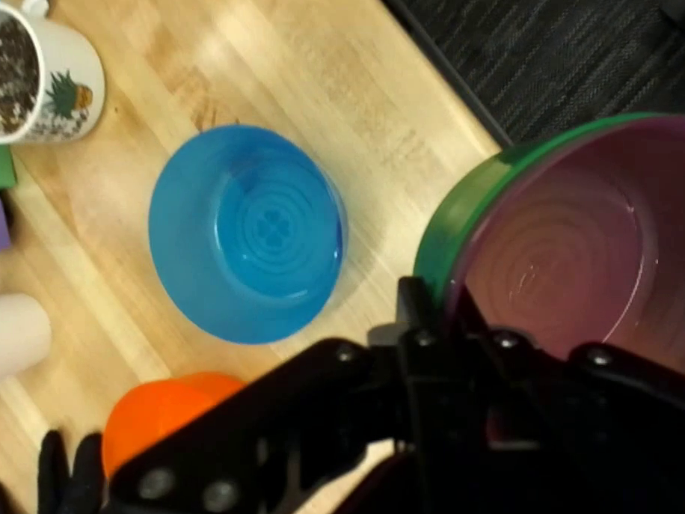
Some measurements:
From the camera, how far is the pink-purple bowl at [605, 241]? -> Around 20.3 centimeters.
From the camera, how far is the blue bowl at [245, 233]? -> Around 34.7 centimeters.
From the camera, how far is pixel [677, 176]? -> Around 18.0 centimeters.
